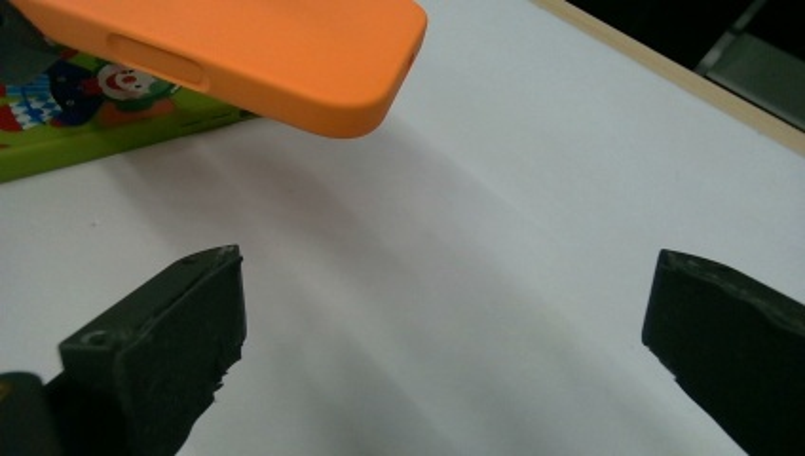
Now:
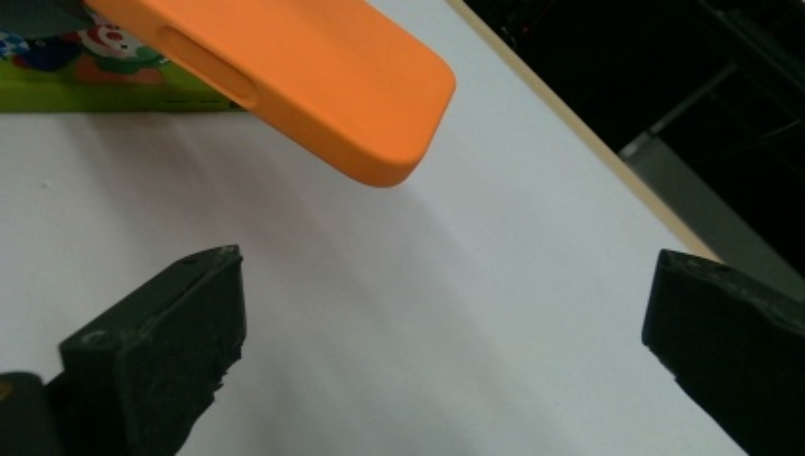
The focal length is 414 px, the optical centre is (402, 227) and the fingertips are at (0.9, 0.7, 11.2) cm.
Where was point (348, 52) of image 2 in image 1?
[302, 21]
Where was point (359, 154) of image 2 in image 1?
[309, 106]
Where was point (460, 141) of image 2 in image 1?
[483, 92]
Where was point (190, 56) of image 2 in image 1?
[144, 58]
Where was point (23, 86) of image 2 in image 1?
[62, 142]
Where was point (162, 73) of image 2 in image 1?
[173, 100]
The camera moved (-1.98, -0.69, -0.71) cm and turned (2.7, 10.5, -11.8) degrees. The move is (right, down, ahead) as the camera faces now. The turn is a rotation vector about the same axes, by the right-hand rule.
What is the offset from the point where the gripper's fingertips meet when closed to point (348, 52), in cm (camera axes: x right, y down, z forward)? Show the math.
Same point in image 1: (302, 21)
Lens distortion: small
Without the rotation = (302, 21) rotated by (-2.7, -10.5, 11.8) degrees = (266, 10)
Disparity in x = 266 - 348 = -82 px
Pixels from centre = 266 - 402 = -136 px
Depth = (focal length · move right - pixels from centre · move ahead) / disparity = (414 · (-1.98) - (-136) · (-0.71)) / (-82) = (-819.72 - 96.56) / (-82) = -916.28 / (-82) = 11.2 cm
Right of the camera = (x - centre x) · depth / focal length = (348 - 402) · 11.2 / 414 = -1.5 cm
Down from the camera = (y - centre y) · depth / focal length = (52 - 227) · 11.2 / 414 = -4.7 cm
Offset = (right, down, depth) - fingertips = (-1.5, -4.7, 11.2) - (0.9, 0.7, 11.2) = (-2.4, -5.4, 0.0) cm
Is that point where the fingertips would close? no
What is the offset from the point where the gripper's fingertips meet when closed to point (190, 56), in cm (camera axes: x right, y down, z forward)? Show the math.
Same point in image 1: (144, 58)
Lens distortion: small
Without the rotation = (144, 58) rotated by (-2.7, -10.5, 11.8) degrees = (78, -4)
Disparity in x = 78 - 190 = -112 px
Pixels from centre = 78 - 402 = -324 px
Depth = (focal length · move right - pixels from centre · move ahead) / disparity = (414 · (-1.98) - (-324) · (-0.71)) / (-112) = (-819.72 - 230.04) / (-112) = -1049.76 / (-112) = 9.4 cm
Right of the camera = (x - centre x) · depth / focal length = (190 - 402) · 9.4 / 414 = -4.8 cm
Down from the camera = (y - centre y) · depth / focal length = (56 - 227) · 9.4 / 414 = -3.9 cm
Offset = (right, down, depth) - fingertips = (-4.8, -3.9, 9.4) - (0.9, 0.7, 11.2) = (-5.7, -4.6, -1.8) cm
Is that point where the fingertips would close? no
